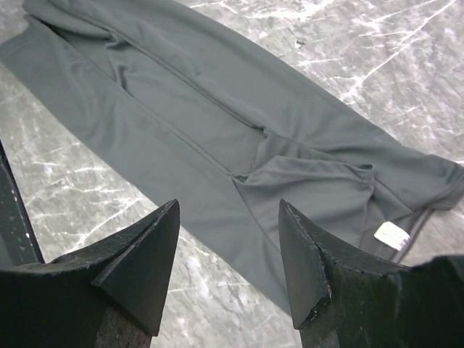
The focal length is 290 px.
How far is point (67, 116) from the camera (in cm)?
38.1
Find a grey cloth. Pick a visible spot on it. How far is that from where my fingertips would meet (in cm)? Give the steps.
Where the fingertips would meet: at (227, 207), depth ≈ 14.9 cm
Grey cloth: at (196, 114), depth ≈ 35.7 cm
Ahead = object depth - fingertip depth = 35.7 - 14.9 = 20.8 cm
Right of the fingertips ≈ -4.7 cm
Down from the fingertips ≈ -9.1 cm
Straight-line distance = sqrt(ahead^2 + right^2 + down^2) = sqrt(20.8^2 + (-4.7)^2 + (-9.1)^2) = 23.2 cm
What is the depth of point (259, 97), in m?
0.35
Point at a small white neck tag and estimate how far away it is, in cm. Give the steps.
Position in the image: (388, 233)
Edge pixels: (379, 227), (405, 244)
Size in pixels = sqrt((405 - 379)^2 + (244 - 227)^2) = 31 px
True size ≈ 3.2 cm
Depth = focal length * true size / size in pixels = 290 * 3.2 / 31 = 29.9 cm
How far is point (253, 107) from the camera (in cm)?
35.1
